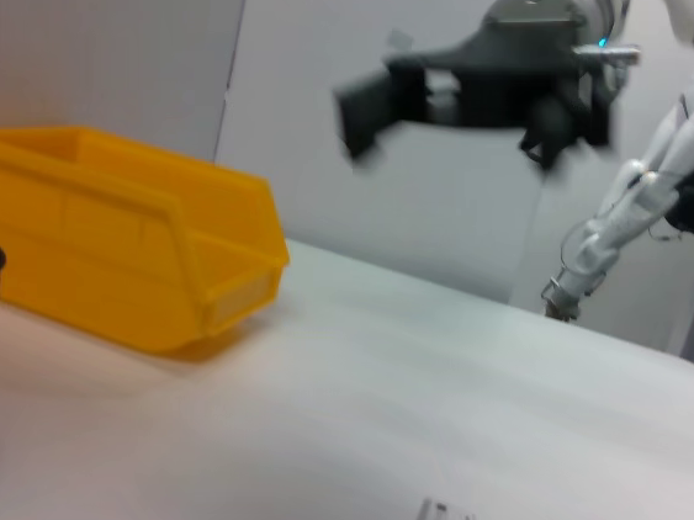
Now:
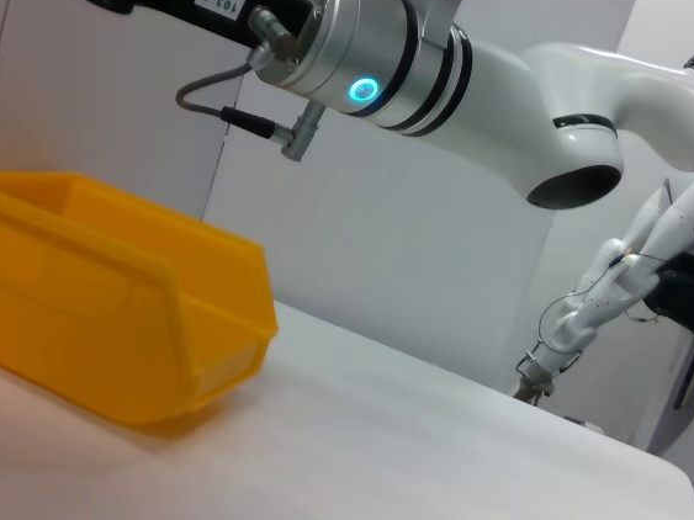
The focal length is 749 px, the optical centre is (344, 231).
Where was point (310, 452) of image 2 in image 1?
[328, 369]
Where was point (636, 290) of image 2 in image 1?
[656, 208]
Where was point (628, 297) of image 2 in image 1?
[648, 216]
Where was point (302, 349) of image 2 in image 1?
[318, 280]
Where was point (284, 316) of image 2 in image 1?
[299, 252]
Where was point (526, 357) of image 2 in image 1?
[551, 284]
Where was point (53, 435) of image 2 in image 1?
[84, 366]
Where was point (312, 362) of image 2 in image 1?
[328, 292]
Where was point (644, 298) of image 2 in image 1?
[665, 215]
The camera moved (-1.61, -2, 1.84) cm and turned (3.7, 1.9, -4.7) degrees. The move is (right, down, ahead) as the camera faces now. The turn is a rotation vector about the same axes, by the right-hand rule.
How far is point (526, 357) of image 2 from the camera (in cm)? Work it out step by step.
In image 1: (551, 284)
Lens distortion: small
Without the rotation = (551, 284) rotated by (-3.7, -1.9, 4.7) degrees = (519, 348)
Disparity in y = 348 − 357 = -9 px, too small to triangulate
Estimated depth ≈ 208.7 cm
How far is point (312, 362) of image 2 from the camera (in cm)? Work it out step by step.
In image 1: (328, 292)
Lens distortion: small
Without the rotation = (328, 292) rotated by (-3.7, -1.9, 4.7) degrees = (296, 339)
Disparity in y = 339 − 362 = -23 px
Pixels from centre = 339 − 231 = 108 px
Depth = (focal length × move down − pixels from centre × move ahead) ÷ disparity = (749 × (-2) − 108 × 1.84) ÷ (-23) = (-1498 − 198.72) ÷ (-23) = -1696.72 ÷ (-23) = 73.8 cm
